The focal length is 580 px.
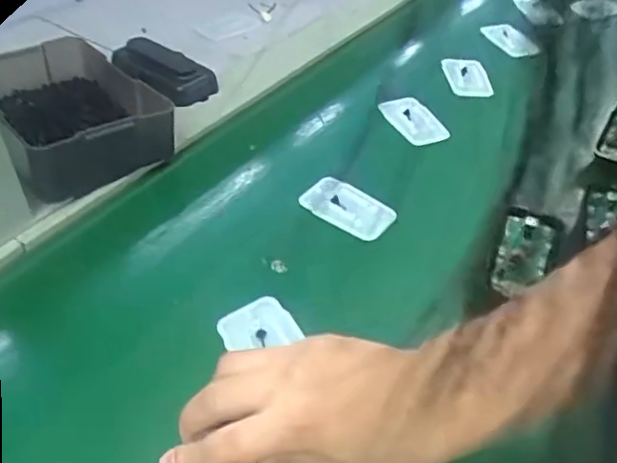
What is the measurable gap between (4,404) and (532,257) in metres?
0.403

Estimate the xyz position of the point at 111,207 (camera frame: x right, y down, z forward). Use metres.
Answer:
(-0.143, -0.018, 0.425)

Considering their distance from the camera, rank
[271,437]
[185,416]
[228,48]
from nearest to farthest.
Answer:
[271,437] < [185,416] < [228,48]

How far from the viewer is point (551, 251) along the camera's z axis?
39.1 cm

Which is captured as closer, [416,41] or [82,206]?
[82,206]

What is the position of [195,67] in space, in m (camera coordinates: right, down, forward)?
(-0.102, -0.148, 0.524)

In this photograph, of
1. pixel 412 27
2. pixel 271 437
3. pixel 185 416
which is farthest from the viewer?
pixel 412 27

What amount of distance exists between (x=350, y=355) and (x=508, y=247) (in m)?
0.175

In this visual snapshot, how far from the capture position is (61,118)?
46.5 cm

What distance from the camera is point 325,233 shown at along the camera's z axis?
0.432 meters

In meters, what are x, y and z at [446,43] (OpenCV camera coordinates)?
(0.161, -0.220, 0.682)

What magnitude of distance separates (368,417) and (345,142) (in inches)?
11.59

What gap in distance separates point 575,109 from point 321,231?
50.5cm

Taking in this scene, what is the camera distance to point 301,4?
0.710m

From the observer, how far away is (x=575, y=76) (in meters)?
0.757

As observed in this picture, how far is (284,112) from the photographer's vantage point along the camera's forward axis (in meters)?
0.535

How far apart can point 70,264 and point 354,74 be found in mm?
343

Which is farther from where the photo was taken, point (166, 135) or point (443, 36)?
point (443, 36)

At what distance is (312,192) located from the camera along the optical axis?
17.60 inches

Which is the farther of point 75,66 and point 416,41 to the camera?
point 416,41

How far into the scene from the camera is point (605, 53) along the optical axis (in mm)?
738

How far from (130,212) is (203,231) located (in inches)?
2.21

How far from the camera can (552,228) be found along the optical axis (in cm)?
39.8
